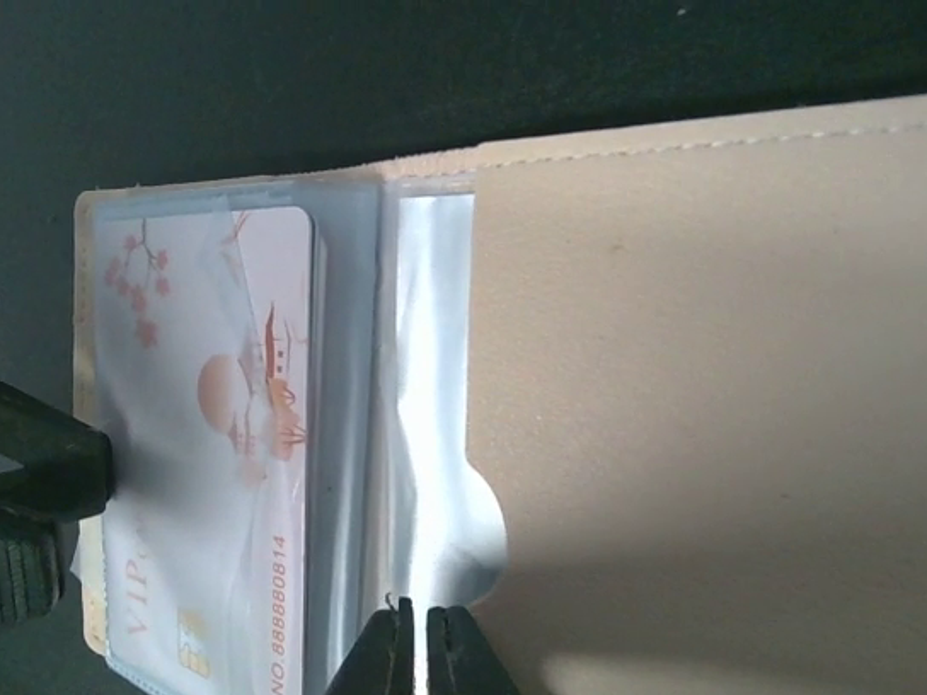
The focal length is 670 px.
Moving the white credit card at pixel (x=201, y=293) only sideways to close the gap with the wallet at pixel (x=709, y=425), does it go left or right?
right

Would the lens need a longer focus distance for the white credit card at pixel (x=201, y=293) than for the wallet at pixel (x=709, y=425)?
yes

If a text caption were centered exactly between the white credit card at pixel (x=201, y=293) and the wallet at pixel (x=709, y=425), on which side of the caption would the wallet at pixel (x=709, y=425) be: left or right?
right

